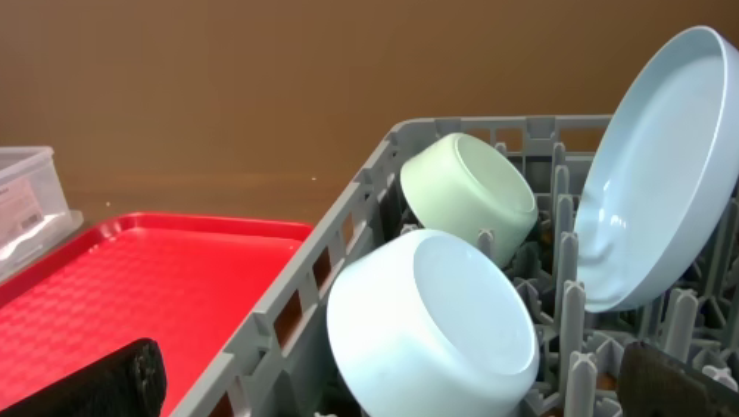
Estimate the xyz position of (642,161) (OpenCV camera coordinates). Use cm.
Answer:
(20.2, -3.5, 34.0)

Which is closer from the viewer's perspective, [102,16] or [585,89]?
[585,89]

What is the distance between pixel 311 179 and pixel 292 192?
3.9 centimetres

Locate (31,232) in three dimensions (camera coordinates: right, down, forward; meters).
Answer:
(-0.382, 0.026, 0.557)

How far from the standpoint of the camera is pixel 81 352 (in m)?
0.40

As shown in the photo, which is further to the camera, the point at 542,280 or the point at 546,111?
the point at 546,111

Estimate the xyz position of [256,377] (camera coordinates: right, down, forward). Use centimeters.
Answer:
(-5.8, 8.7, 25.3)

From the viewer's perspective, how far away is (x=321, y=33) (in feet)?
1.93

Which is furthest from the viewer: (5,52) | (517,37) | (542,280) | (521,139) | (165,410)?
(5,52)

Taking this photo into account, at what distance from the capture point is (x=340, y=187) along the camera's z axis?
619 millimetres

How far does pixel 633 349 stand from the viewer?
0.294ft

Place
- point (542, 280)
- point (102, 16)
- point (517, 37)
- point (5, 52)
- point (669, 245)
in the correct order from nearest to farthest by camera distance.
point (669, 245) → point (542, 280) → point (517, 37) → point (102, 16) → point (5, 52)

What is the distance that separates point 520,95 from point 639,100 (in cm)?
22.8

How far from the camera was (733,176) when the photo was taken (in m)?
0.22

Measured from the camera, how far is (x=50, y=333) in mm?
428

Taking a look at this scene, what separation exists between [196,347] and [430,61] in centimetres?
40.3

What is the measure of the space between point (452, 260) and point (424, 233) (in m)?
0.02

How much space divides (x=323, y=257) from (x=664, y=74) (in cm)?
27.1

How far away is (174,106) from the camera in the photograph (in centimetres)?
69.1

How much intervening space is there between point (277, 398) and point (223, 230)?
0.999 ft

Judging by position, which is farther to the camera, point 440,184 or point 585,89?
point 585,89

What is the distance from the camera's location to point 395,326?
22.0cm

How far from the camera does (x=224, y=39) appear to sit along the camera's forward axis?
0.62m
